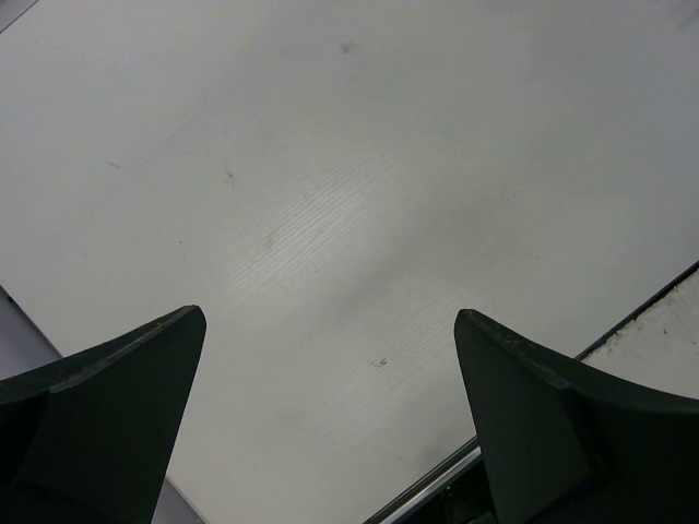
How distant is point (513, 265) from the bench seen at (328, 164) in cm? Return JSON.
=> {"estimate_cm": 24.1}
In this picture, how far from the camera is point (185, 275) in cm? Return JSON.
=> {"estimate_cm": 49.1}
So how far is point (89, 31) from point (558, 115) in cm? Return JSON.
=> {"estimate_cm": 53.6}
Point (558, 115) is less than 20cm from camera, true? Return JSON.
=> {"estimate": false}
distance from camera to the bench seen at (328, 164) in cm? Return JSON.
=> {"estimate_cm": 48.1}
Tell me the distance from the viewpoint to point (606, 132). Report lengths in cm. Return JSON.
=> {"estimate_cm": 47.6}
